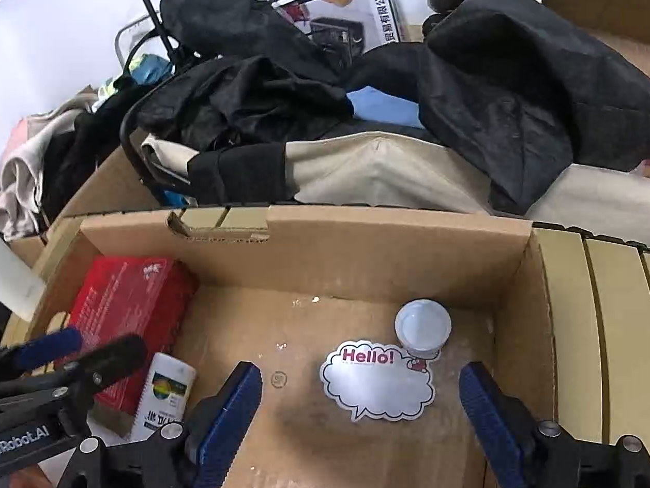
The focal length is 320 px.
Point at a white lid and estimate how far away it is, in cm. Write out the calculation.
Position in the image: (422, 329)
Opposite edges: (405, 350), (439, 303)
Size in pixels = √((439 − 405)² + (350 − 303)²) = 58 px
Actual size ≈ 3.0 cm
Depth = focal length × actual size / size in pixels = 320 × 3.0 / 58 = 16.6 cm
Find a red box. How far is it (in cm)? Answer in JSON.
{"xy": [123, 302], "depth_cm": 17.1}
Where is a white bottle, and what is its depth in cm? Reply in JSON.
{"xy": [164, 395], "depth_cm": 14.3}
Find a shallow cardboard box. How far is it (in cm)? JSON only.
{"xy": [366, 239], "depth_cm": 14.1}
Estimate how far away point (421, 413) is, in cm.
14.8
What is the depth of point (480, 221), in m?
0.124
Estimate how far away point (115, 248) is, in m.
0.191
